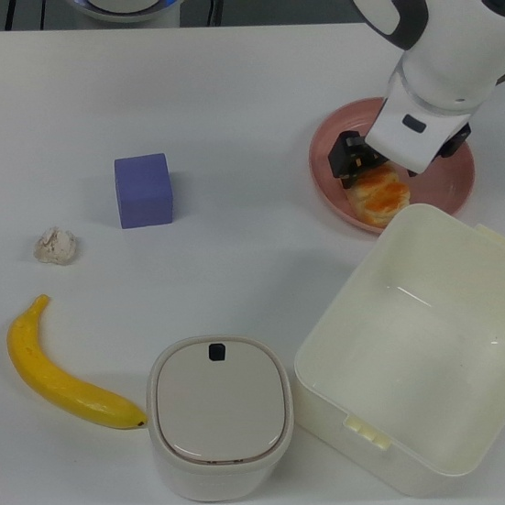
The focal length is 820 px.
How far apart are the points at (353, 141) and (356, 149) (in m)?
0.01
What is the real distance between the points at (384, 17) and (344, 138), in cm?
17.4
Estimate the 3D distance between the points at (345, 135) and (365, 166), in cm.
5.0
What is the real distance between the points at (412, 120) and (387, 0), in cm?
11.5
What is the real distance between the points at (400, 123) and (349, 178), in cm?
17.9
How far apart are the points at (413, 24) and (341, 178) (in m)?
0.27
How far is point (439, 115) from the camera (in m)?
0.75
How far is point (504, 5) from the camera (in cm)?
62.8
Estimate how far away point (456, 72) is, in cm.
69.2
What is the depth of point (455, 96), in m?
0.73
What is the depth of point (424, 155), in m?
0.76
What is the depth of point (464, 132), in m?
0.87
